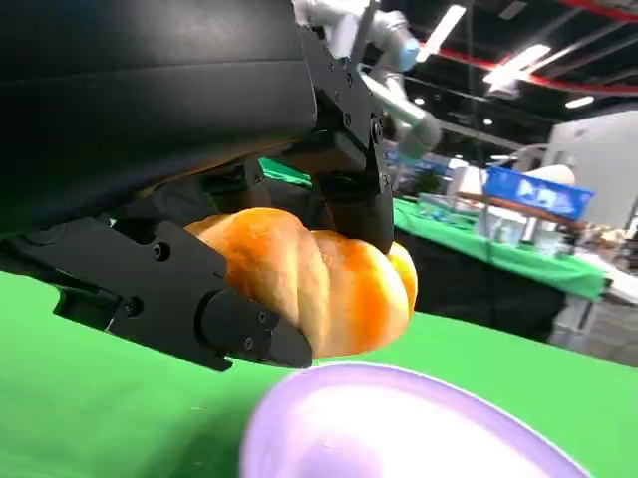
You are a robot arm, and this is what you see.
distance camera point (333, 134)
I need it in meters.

0.116 meters

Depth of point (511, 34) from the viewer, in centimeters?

497.8 centimeters

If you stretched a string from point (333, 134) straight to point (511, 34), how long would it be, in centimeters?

602.4 centimeters

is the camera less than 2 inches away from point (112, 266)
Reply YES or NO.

NO

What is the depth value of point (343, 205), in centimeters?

14.4 centimeters

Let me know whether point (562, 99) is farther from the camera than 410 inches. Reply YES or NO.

NO

